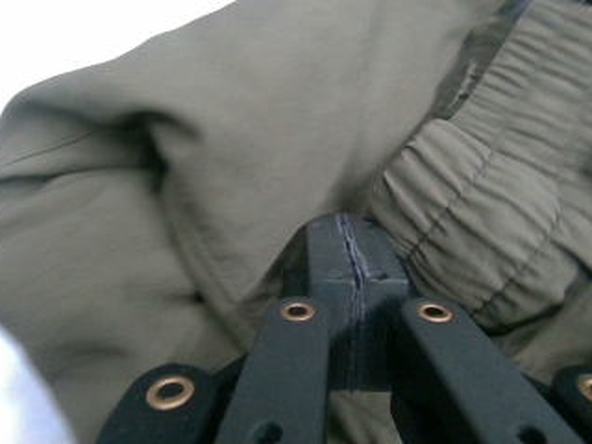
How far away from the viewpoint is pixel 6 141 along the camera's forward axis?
9.9cm

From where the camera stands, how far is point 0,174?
0.314 feet

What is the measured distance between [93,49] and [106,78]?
77 millimetres

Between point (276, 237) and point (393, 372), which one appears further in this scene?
point (276, 237)

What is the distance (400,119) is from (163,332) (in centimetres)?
11.8

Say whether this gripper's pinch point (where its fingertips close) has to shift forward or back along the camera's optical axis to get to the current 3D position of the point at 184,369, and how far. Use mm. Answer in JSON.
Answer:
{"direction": "back", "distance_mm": 52}

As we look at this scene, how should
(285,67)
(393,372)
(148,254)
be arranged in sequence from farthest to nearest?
(285,67) > (148,254) > (393,372)

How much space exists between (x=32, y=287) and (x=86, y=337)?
0.052 feet

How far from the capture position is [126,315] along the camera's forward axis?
0.09 meters

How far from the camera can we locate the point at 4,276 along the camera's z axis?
8.7 cm

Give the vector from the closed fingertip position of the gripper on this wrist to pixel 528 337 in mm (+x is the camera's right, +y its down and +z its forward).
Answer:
(59, 28, 7)

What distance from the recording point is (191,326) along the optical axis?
103 mm

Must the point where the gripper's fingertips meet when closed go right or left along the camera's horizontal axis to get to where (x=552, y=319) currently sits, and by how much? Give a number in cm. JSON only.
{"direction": "right", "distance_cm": 6.5}

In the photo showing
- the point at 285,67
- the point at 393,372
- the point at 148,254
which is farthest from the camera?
the point at 285,67

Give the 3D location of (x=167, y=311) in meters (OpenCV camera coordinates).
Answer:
(-0.032, 0.022, 0.100)

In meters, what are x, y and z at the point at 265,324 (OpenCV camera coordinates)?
(-0.005, 0.018, 0.069)

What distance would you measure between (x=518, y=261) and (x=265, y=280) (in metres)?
0.08

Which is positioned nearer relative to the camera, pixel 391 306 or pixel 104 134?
pixel 391 306

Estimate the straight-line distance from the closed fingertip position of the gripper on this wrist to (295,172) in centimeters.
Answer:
2.8

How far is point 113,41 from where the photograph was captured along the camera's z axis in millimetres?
163

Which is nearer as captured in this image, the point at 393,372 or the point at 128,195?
the point at 393,372

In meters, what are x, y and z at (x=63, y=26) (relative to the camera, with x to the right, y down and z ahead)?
(-0.092, -0.078, 0.160)

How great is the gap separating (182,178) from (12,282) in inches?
1.68

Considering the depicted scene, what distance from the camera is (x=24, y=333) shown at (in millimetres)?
86

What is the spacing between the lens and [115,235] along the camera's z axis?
0.324 ft

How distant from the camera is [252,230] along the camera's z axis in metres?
0.11

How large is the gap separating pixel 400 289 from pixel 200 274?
51 mm
